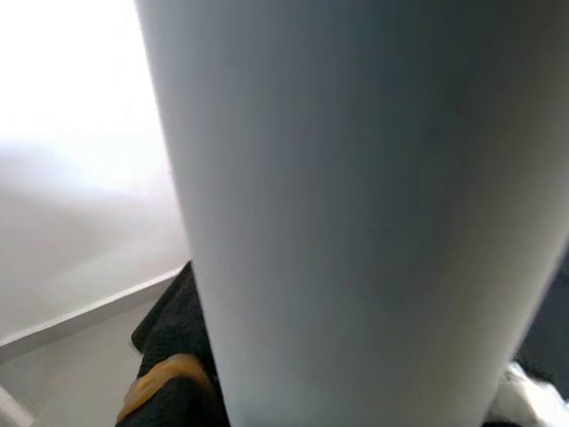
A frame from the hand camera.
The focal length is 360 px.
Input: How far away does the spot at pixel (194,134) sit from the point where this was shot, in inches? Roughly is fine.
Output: 2 inches from the camera.
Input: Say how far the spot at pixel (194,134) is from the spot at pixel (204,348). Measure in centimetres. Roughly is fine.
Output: Around 4 centimetres, point to point.
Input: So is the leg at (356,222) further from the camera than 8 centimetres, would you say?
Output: no
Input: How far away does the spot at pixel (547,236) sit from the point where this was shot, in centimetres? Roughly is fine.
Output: Maybe 5 centimetres.
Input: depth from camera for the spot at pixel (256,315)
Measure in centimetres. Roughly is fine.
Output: It's roughly 6 centimetres from the lens.
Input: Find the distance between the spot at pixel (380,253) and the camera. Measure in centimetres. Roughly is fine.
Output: Around 5 centimetres.
